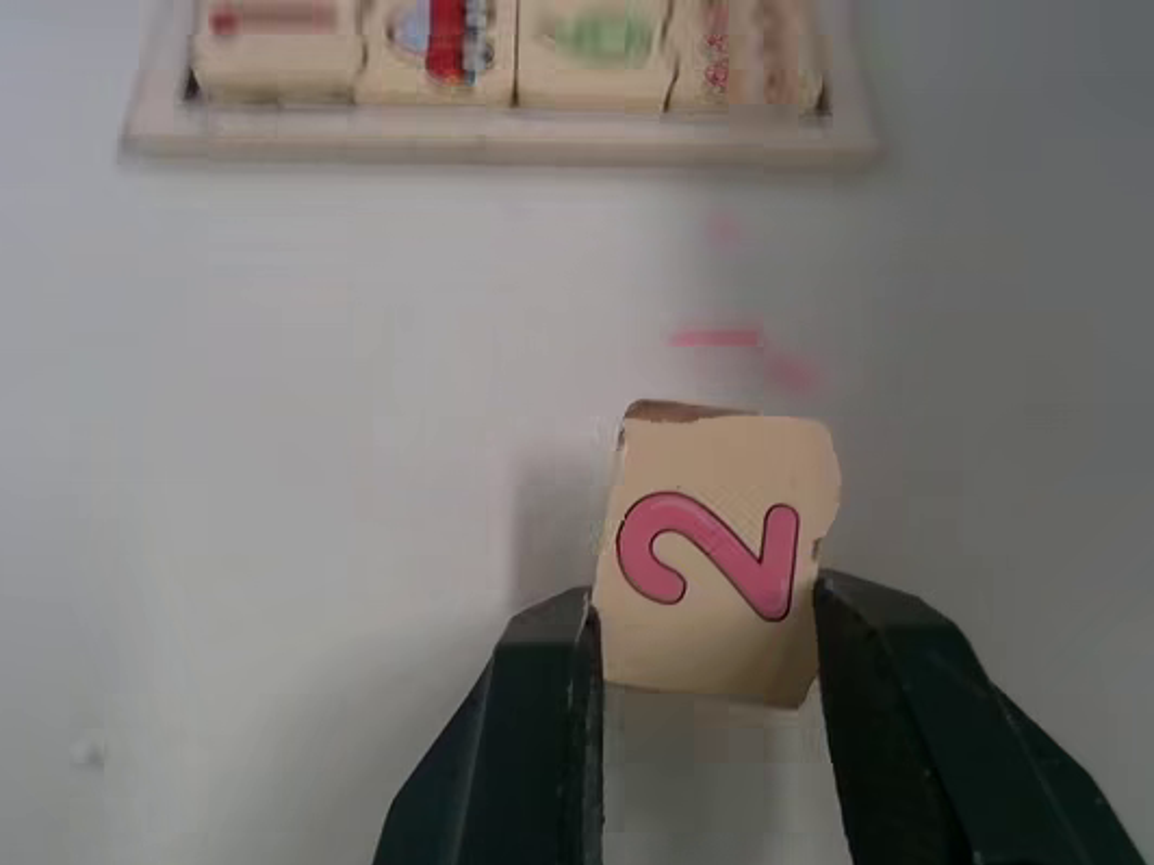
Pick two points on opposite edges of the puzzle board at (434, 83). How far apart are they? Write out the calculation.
Actual span ≈ 13.0 cm
Opposite edges: (137, 83), (860, 83)
Apparent span = 860 - 137 = 723 px
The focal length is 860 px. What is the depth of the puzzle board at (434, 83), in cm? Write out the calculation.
Distance = focal length × actual span / apparent span = 860 × 13.0 / 723 = 15.5 cm
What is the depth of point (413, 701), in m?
0.104
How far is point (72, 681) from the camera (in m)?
0.102
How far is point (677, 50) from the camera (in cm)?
15.5
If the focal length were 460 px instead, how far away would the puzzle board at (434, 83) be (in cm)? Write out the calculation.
Distance = focal length × actual span / apparent span = 460 × 13.0 / 723 = 8.3 cm
